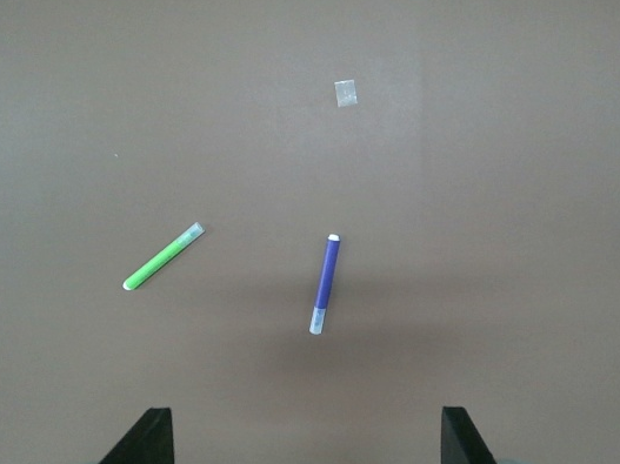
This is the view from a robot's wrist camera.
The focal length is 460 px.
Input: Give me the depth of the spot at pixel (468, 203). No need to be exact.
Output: 56 centimeters
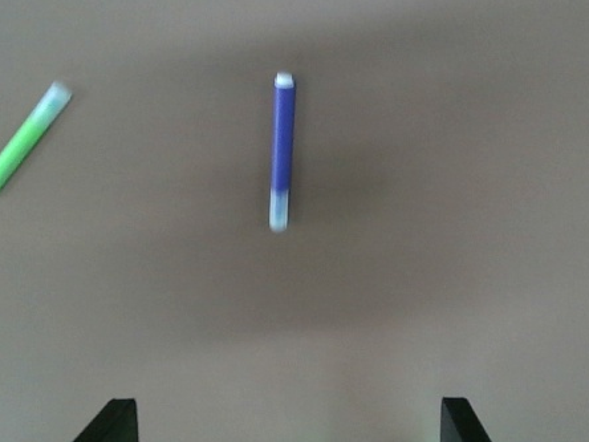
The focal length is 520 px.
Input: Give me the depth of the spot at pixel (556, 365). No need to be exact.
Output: 53 centimeters
